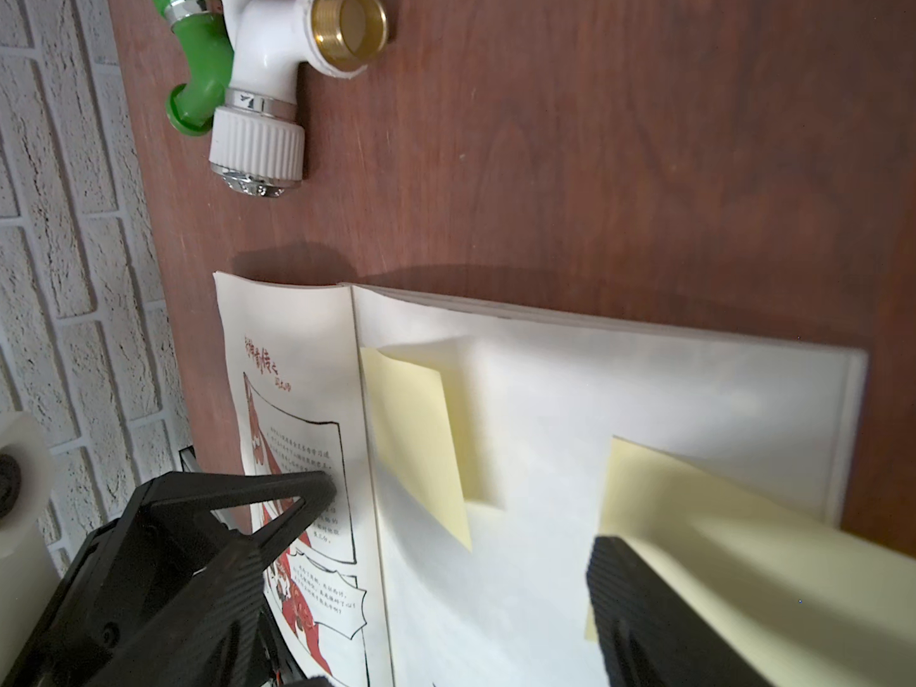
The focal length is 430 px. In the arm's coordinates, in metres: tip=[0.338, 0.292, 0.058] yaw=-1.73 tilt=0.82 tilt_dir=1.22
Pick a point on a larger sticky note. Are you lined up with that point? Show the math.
Larger sticky note: at (407, 404)
Where the gripper would land if it went straight down: (547, 471)
Error right in the image: about -0.060 m
Error up in the image: about -0.001 m
Image right, in the arm's axes = (cos(yaw), sin(yaw)) = (cos(-1.73), sin(-1.73)) = (-0.159, -0.987)
Image up, in the arm's axes = (-sin(yaw), cos(yaw)) = (0.987, -0.159)
Move = error right * image right + error up * image up = -0.060 * (-0.159, -0.987) + (-0.001) * (0.987, -0.159) = (0.009, 0.059) m
New position = tip + move = (0.338, 0.292) + (0.009, 0.059) = (0.347, 0.351) m
Distance to move = sqrt(0.009^2 + 0.059^2) = 0.060 m
Lined up (within 0.02 m)? 0.060 >= 0.02, so no
